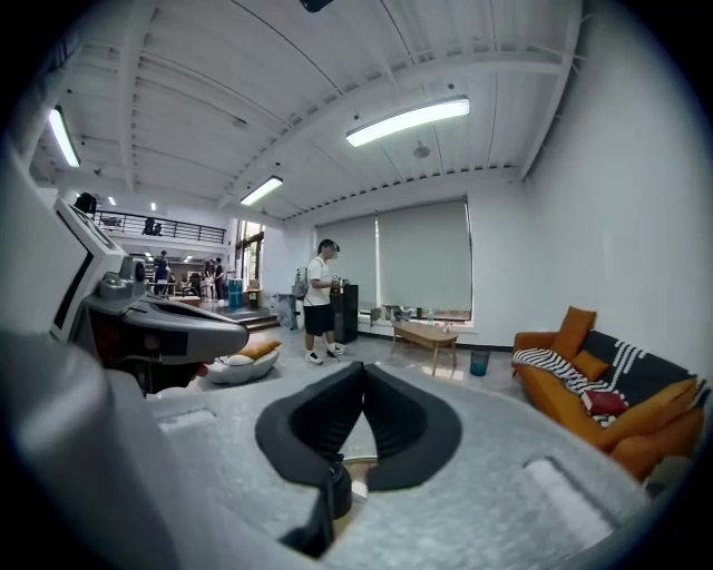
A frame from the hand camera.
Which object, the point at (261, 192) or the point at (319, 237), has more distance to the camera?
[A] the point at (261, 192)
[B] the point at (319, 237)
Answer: B
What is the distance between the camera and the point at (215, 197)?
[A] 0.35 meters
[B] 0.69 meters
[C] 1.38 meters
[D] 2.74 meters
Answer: D
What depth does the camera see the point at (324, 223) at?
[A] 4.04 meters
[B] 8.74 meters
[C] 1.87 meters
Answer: A
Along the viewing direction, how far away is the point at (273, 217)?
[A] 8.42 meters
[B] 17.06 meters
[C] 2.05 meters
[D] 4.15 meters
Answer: D
